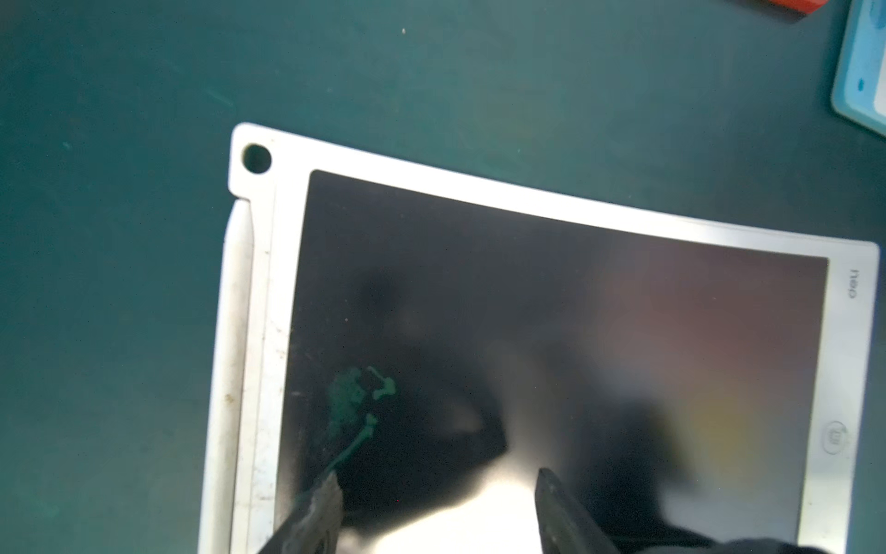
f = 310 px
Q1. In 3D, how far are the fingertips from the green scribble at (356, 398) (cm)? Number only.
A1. 3.4

